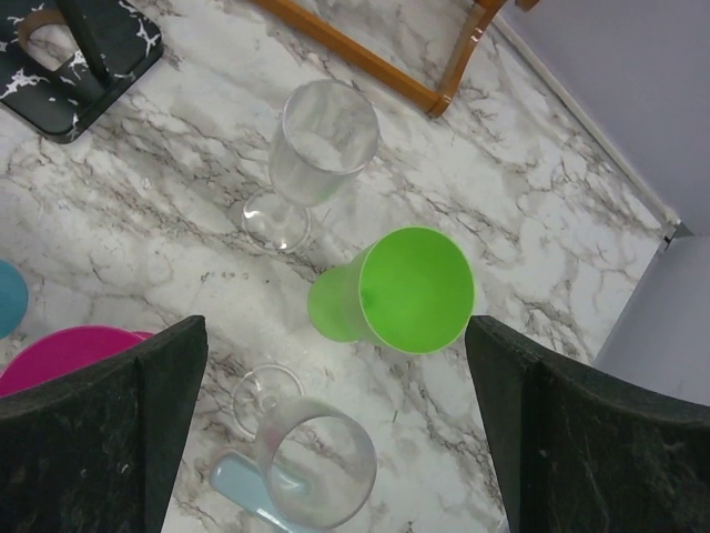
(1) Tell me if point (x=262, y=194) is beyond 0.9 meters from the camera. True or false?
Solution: false
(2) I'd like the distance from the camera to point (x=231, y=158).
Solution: 0.420 meters
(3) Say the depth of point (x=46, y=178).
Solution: 0.367 meters
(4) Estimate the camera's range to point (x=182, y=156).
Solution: 0.406 meters
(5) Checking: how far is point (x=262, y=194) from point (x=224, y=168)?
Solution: 0.043 meters
